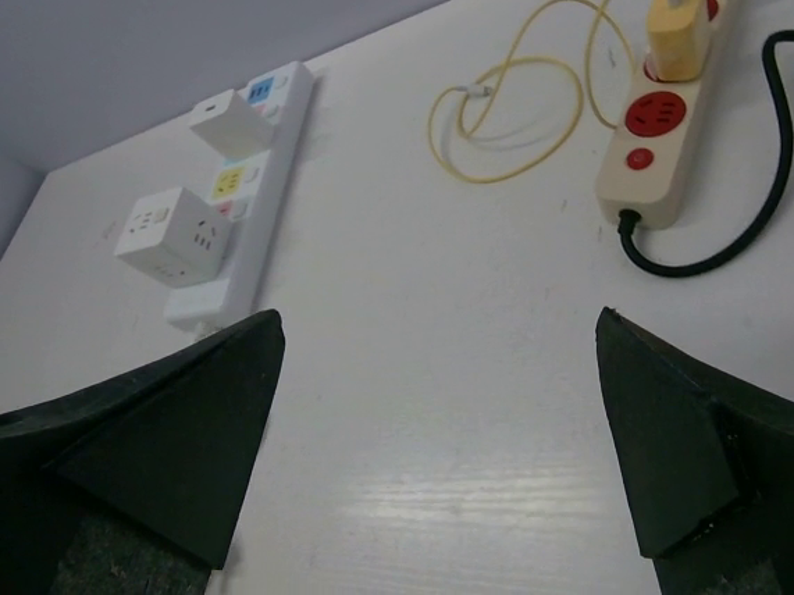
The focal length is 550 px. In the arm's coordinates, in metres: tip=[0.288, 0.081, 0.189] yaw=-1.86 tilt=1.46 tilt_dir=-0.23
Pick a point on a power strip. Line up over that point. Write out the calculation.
Power strip: pixel (248, 185)
Where the gripper would land: (608, 462)
Offset right in the image ≈ -0.290 m
Offset up in the image ≈ 0.267 m
Image right, in the arm's axes = (cos(yaw), sin(yaw)) = (cos(-1.86), sin(-1.86)) = (-0.285, -0.958)
Image up, in the arm's axes = (-sin(yaw), cos(yaw)) = (0.958, -0.285)
Move = offset right * image right + offset up * image up = -0.290 * (-0.285, -0.958) + 0.267 * (0.958, -0.285) = (0.338, 0.202) m
New position = tip + move = (0.288, 0.081) + (0.338, 0.202) = (0.626, 0.283) m
Distance to move = sqrt(0.338^2 + 0.202^2) = 0.394 m
Lined up before moving (within 0.02 m)? 0.394 >= 0.02, so no
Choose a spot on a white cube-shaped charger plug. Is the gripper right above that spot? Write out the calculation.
White cube-shaped charger plug: pixel (174, 237)
Where the gripper would land: (608, 462)
Offset right in the image ≈ -0.295 m
Offset up in the image ≈ 0.179 m
Image right, in the arm's axes = (cos(yaw), sin(yaw)) = (cos(-1.86), sin(-1.86)) = (-0.285, -0.958)
Image up, in the arm's axes = (-sin(yaw), cos(yaw)) = (0.958, -0.285)
Move = offset right * image right + offset up * image up = -0.295 * (-0.285, -0.958) + 0.179 * (0.958, -0.285) = (0.256, 0.232) m
New position = tip + move = (0.288, 0.081) + (0.256, 0.232) = (0.544, 0.313) m
Distance to move = sqrt(0.256^2 + 0.232^2) = 0.345 m
Lined up (within 0.02 m)? 0.345 >= 0.02, so no
